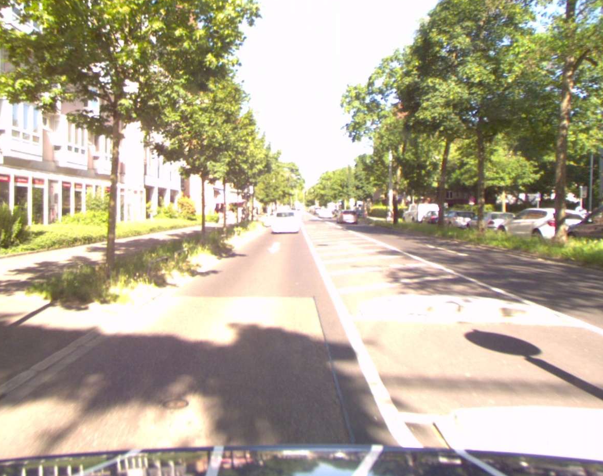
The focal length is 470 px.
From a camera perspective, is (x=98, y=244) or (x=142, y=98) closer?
(x=142, y=98)

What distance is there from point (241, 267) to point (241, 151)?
9504mm

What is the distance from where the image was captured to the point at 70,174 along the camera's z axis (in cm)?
2535

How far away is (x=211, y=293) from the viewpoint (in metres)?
9.17

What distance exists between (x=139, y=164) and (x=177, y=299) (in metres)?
28.8

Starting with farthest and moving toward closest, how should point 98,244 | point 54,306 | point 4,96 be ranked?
point 98,244 > point 4,96 > point 54,306

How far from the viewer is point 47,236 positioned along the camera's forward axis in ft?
44.3

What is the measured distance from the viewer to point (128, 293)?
787cm

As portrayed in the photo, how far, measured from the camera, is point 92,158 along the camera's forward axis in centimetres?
2854

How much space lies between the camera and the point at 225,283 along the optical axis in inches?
404

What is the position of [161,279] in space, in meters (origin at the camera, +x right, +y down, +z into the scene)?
(-3.14, 0.89, 9.53)

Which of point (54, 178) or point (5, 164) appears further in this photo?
point (54, 178)

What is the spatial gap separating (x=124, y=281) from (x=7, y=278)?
9.02 ft

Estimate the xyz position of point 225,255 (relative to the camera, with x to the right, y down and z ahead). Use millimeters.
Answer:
(-2993, 594, 16013)

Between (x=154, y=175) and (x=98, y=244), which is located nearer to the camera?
(x=98, y=244)

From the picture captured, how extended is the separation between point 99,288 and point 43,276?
3005 millimetres

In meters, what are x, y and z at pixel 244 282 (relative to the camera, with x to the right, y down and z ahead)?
(-1.49, 0.98, 10.38)

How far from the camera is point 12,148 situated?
18634mm

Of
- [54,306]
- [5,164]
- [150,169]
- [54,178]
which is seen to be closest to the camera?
[54,306]

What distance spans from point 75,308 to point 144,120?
424cm

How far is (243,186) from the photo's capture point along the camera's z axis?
2872 centimetres

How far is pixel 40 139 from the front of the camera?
20.9m

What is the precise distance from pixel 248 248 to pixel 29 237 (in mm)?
8518
